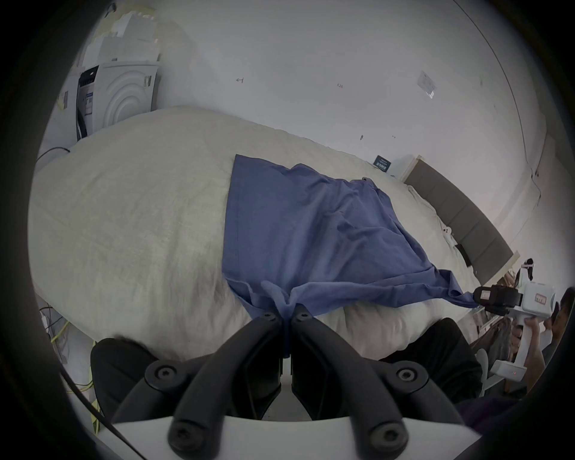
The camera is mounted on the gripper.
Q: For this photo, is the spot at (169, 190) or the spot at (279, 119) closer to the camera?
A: spot at (169, 190)
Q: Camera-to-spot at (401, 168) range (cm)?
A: 130.6
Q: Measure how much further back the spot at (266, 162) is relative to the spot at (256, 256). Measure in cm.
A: 20.9
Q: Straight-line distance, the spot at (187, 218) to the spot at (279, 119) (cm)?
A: 109.2
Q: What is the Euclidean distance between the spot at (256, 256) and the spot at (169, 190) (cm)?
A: 21.2
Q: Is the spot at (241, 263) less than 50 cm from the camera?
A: yes
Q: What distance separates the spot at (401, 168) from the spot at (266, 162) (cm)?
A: 148.2
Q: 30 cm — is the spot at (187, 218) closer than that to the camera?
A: yes
